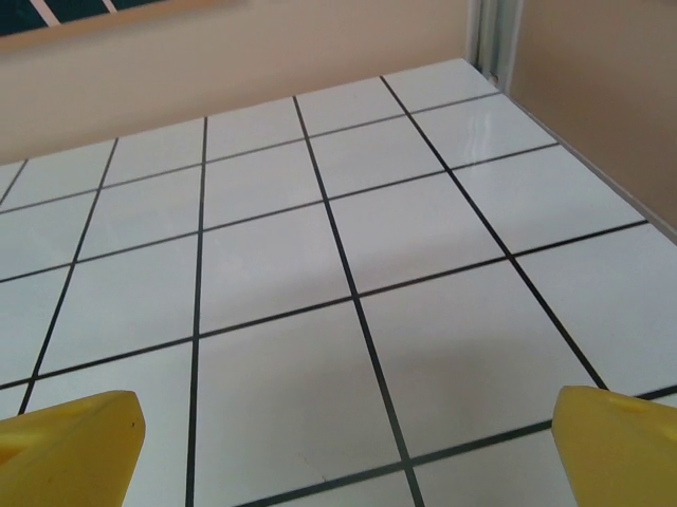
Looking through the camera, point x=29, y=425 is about 7.4 centimeters away.
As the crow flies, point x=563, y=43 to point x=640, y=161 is 14.0 centimeters.
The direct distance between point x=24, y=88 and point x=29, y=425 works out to 47.4 centimeters.
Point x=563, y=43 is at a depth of 38.2 centimeters.
